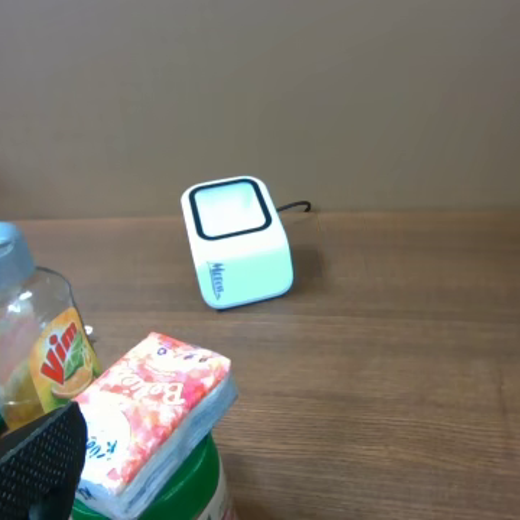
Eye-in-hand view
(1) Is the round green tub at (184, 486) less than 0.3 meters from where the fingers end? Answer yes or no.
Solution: yes
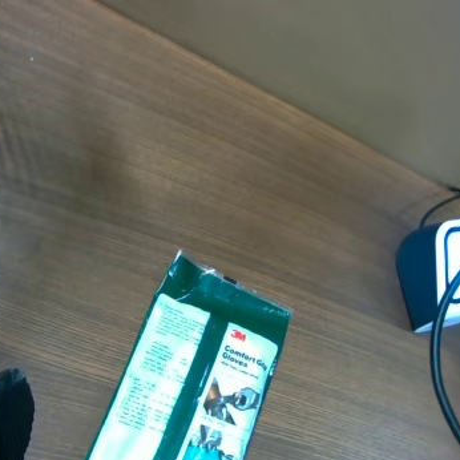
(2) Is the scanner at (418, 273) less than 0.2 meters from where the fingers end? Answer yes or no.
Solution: no
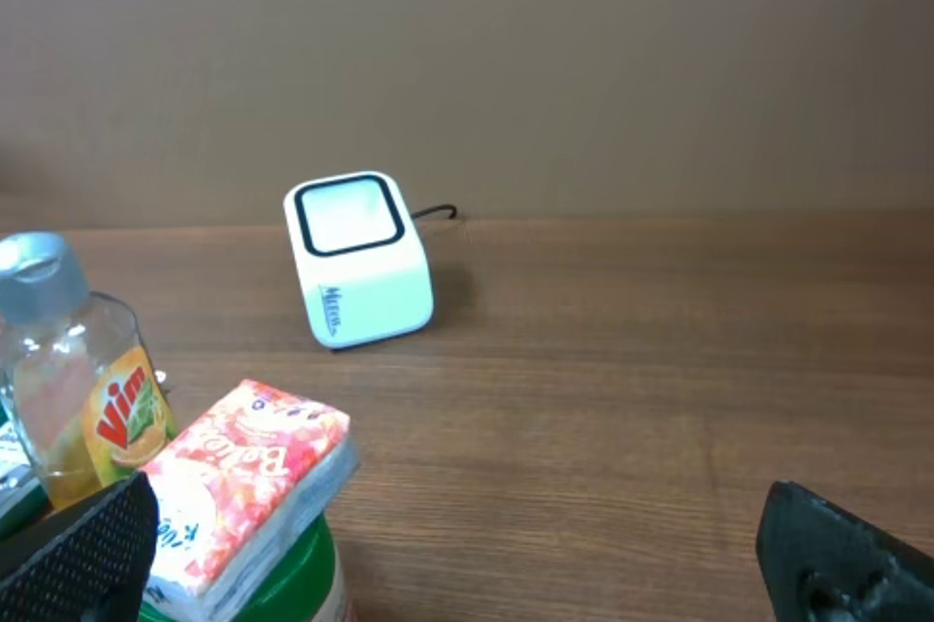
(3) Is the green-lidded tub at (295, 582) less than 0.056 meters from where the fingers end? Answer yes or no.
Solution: no
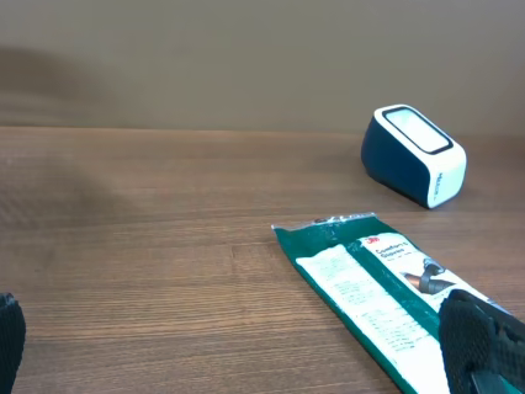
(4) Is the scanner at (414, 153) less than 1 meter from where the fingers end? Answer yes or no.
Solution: yes
